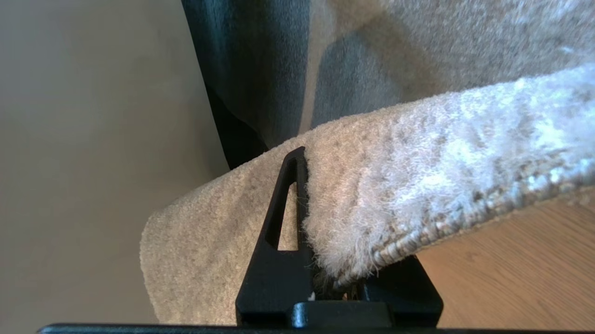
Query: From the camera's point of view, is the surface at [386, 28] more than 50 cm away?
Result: No
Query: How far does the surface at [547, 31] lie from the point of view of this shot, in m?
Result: Around 0.164 m
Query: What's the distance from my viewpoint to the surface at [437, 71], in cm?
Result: Around 22.3 cm
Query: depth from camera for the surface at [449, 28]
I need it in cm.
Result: Around 20.1 cm
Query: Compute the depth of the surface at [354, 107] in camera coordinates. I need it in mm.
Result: Around 311 mm
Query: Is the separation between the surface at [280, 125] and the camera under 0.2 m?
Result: No
